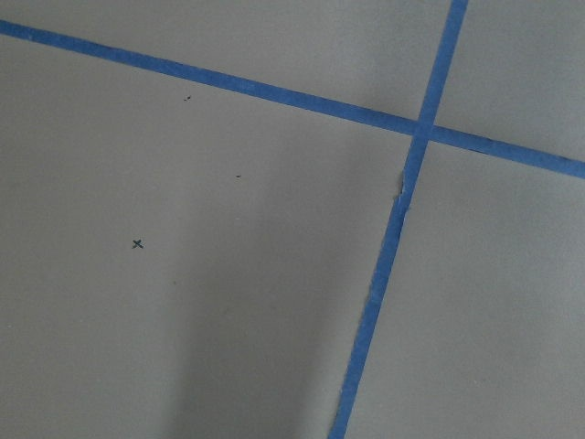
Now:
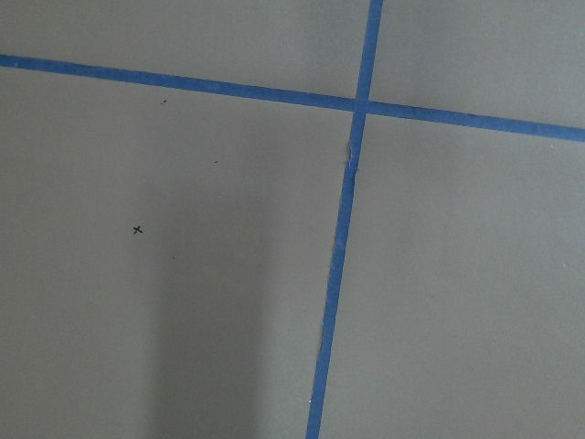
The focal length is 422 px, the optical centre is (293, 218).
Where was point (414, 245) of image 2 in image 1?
[468, 311]
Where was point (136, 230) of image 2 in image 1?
[136, 243]
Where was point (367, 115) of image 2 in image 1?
[430, 143]
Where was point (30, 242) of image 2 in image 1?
[16, 241]
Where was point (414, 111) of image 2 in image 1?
[490, 144]
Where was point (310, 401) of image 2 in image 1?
out of view
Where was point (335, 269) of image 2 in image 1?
[364, 326]
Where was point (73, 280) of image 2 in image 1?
[57, 292]
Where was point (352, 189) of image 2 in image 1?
[399, 231]
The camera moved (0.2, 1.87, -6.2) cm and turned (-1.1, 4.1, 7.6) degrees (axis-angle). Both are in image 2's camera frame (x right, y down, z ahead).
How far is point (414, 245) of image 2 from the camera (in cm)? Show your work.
In image 1: (468, 311)
Lens distortion: small
Corrected for the turn = (468, 311) rotated by (1.1, -4.1, -7.6) degrees = (443, 279)
Disparity in y = 279 - 245 = 34 px
Pixels from centre = 279 - 218 = 61 px
Depth = (focal length * move down - pixels from centre * move ahead) / disparity = (422 * 1.87 - 61 * (-6.2)) / 34 = (789.14 - (-378.2)) / 34 = 1167.34 / 34 = 34.3 cm
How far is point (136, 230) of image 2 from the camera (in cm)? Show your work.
In image 1: (136, 243)
Lens distortion: small
Corrected for the turn = (136, 243) rotated by (1.1, -4.1, -7.6) degrees = (105, 259)
Disparity in x = 105 - 136 = -31 px
Pixels from centre = 105 - 293 = -188 px
Depth = (focal length * move right - pixels from centre * move ahead) / disparity = (422 * 0.2 - (-188) * (-6.2)) / (-31) = (84.4 - 1165.6) / (-31) = -1081.2 / (-31) = 34.9 cm
